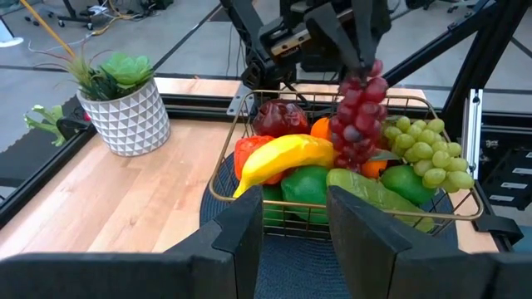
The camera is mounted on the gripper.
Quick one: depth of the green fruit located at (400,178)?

approximately 32.0 cm

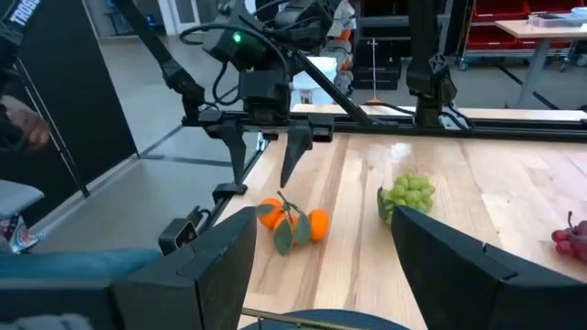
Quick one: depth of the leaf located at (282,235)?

approximately 40.3 cm

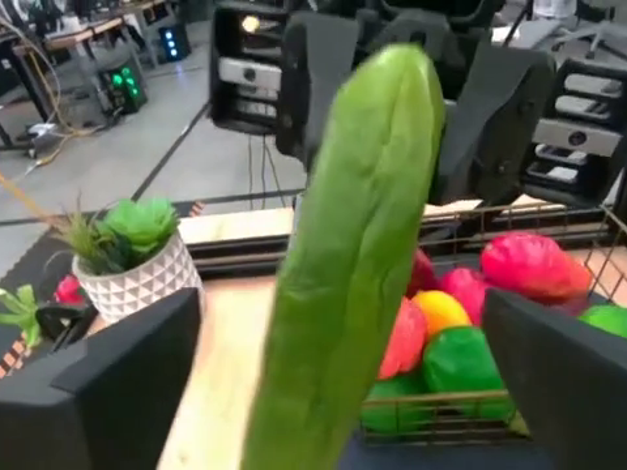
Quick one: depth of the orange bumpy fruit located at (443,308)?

approximately 36.8 cm

